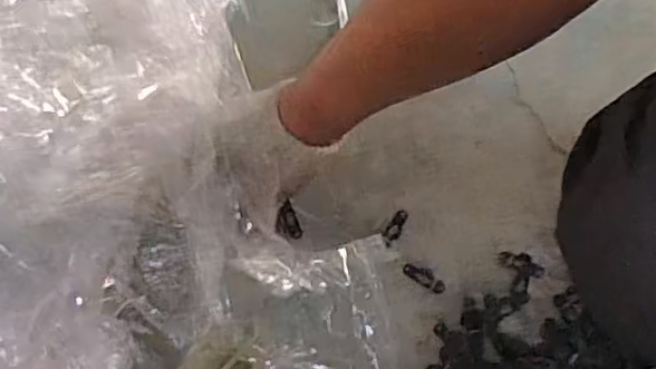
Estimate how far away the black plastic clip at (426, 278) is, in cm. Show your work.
Edges: (404, 264), (445, 291)
Real size ≈ 4.7 cm
Apparent size = √((445 - 404)² + (291 - 264)²) = 49 px
Focal length ≈ 670 px
Distance = focal length × real size / apparent size = 670 × 4.7 / 49 = 64.3 cm
